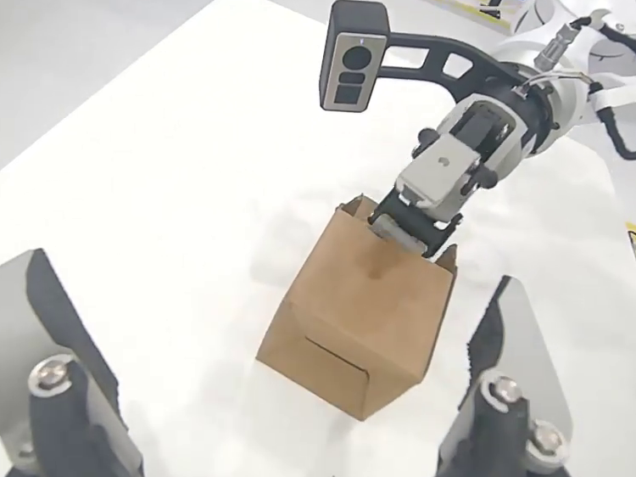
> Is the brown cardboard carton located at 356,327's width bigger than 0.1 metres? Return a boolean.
False
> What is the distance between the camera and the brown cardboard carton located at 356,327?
0.20 metres.
